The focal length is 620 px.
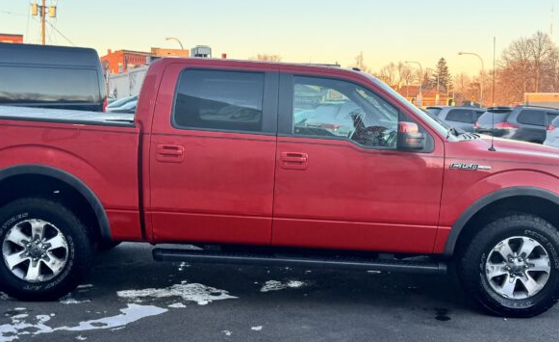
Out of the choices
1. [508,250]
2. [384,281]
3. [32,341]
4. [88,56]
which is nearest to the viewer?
[32,341]

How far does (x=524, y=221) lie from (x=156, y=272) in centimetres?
328

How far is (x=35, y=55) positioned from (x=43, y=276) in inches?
290

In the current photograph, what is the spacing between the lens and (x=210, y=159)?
475 centimetres

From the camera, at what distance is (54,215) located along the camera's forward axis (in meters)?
4.78

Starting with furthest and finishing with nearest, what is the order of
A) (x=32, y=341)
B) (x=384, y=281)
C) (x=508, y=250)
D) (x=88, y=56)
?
(x=88, y=56) > (x=384, y=281) > (x=508, y=250) > (x=32, y=341)

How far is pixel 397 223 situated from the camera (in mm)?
4782

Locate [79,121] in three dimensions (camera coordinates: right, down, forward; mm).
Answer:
(-1560, -383, 4778)

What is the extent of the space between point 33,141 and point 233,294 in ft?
6.71

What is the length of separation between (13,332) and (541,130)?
1707 centimetres

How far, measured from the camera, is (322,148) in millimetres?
4748

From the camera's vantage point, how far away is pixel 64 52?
1134cm

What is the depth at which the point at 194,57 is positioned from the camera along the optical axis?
503 cm

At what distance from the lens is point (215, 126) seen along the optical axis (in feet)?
15.8

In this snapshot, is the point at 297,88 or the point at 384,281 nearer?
the point at 297,88

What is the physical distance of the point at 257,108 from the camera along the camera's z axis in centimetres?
485

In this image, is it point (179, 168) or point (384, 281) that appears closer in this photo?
point (179, 168)

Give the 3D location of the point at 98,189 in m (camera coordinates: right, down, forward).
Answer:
(-1.41, 0.14, 4.79)

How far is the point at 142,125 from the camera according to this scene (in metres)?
4.80

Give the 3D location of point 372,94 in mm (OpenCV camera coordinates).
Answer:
(729, -595, 4866)

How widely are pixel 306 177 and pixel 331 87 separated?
76cm

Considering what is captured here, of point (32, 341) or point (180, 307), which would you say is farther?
point (180, 307)

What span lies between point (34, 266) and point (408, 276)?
3.43 m
